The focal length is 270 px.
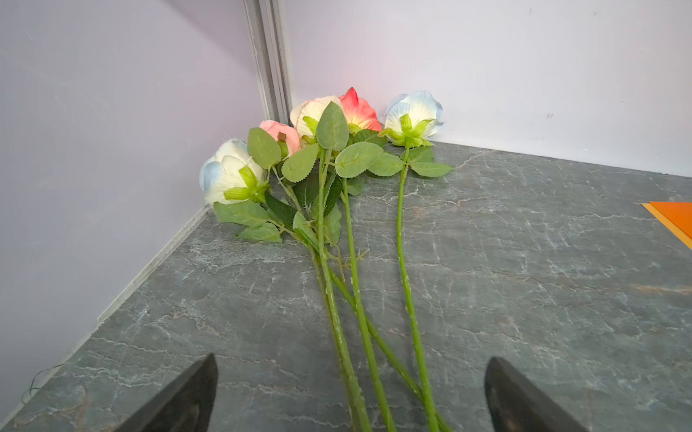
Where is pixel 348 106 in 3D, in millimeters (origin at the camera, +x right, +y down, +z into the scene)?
(3, -138, 374)

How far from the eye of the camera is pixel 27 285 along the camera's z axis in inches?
7.65

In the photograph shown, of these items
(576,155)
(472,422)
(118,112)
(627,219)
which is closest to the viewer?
(472,422)

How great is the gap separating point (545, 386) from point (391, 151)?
11.36 inches

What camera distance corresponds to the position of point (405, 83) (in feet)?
1.31

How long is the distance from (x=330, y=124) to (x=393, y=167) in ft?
0.29

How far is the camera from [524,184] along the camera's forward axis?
0.33 m

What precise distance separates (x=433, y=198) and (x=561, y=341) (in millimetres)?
167

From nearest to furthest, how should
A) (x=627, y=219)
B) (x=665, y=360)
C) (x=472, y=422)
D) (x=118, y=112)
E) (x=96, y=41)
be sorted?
(x=472, y=422)
(x=665, y=360)
(x=96, y=41)
(x=118, y=112)
(x=627, y=219)

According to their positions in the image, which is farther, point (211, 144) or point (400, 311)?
point (211, 144)

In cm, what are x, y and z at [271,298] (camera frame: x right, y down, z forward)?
(-6.2, 6.5, 22.7)

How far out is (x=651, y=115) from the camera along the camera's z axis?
33.1 centimetres

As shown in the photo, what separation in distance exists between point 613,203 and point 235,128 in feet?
1.54

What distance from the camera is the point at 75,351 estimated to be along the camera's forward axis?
0.20 meters

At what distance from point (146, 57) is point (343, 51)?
9.74 inches

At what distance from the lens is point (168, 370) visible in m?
0.19

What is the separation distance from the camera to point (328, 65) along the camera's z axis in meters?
0.42

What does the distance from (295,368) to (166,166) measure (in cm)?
24.5

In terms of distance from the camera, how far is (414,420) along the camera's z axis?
16.6cm

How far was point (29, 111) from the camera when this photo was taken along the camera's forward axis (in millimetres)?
190

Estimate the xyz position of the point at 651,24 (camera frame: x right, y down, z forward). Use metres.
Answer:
(0.321, -0.188, 0.294)

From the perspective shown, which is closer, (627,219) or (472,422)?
(472,422)

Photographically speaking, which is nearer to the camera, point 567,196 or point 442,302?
point 442,302
